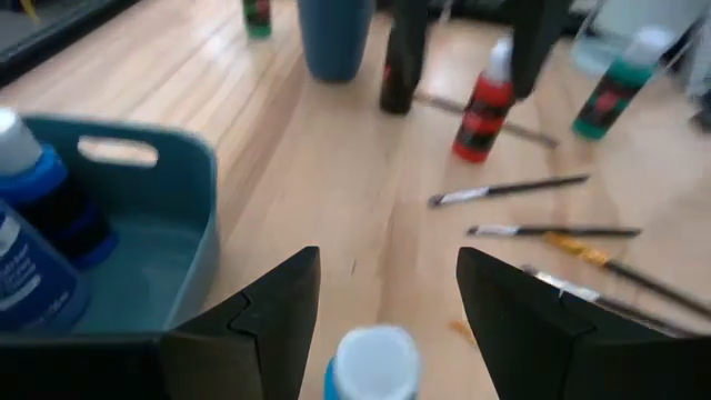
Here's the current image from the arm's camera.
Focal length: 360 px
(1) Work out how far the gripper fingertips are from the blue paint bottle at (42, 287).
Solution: My estimate: 0.18 m.
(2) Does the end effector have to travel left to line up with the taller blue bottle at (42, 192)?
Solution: Yes
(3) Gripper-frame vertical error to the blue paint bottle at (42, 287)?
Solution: It's 0.04 m down in the gripper's frame.
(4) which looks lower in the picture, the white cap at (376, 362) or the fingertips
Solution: In the picture, the white cap at (376, 362) appears lower than the fingertips.
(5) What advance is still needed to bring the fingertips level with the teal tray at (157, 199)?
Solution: Looks like 0.13 m.
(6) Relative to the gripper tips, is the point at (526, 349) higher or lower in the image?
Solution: The point at (526, 349) is lower in the image.
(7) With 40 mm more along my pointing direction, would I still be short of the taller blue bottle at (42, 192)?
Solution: Yes
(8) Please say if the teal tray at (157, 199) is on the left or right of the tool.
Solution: That's left.
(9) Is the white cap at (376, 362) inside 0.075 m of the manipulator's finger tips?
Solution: Yes
